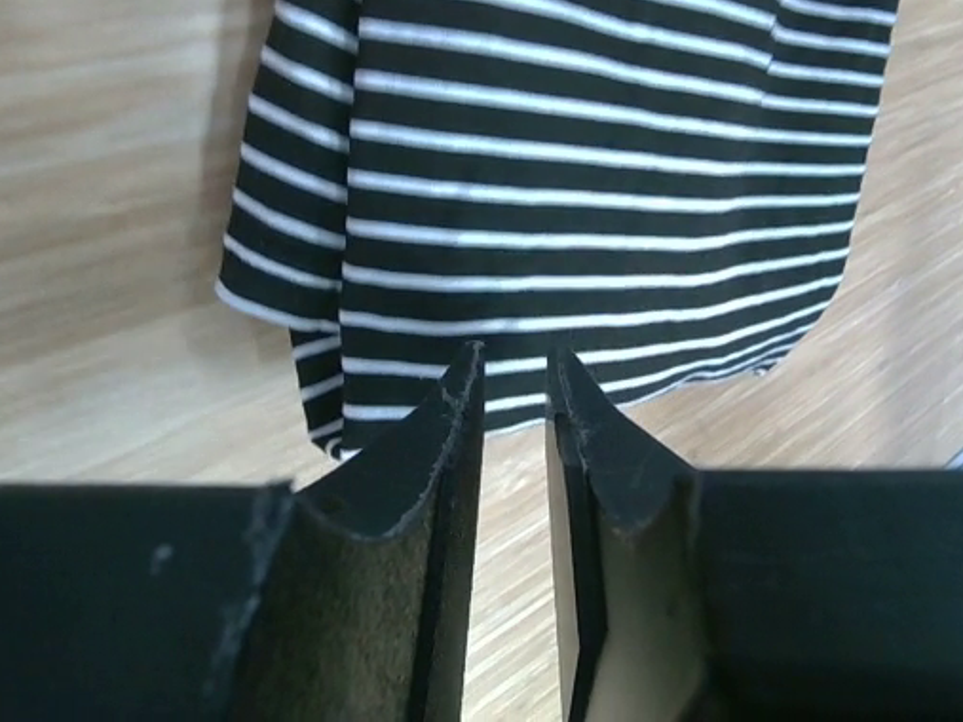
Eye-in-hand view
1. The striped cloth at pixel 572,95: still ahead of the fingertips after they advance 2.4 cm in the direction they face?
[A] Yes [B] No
A
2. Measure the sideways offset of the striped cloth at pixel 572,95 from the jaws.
1.2 cm right
